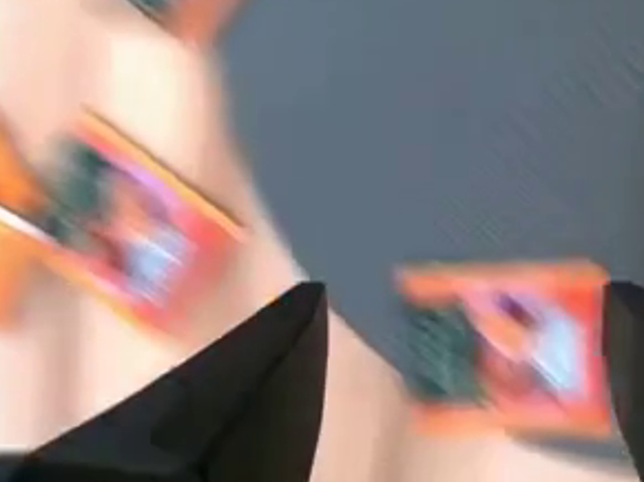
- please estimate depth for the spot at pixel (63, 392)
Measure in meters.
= 0.333
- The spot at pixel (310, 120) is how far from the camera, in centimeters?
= 27.3
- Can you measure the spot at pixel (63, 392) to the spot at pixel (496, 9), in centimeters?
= 24.5
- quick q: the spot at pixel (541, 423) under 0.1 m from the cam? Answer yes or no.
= No.
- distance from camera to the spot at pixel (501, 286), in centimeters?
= 26.6
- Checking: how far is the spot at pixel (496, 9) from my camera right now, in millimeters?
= 245
